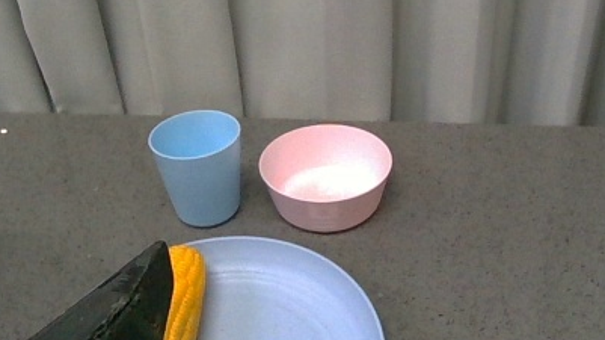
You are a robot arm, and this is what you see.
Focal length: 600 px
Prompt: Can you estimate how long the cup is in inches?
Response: Looks like 4.0 in.

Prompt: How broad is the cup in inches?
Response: I'd say 2.6 in.

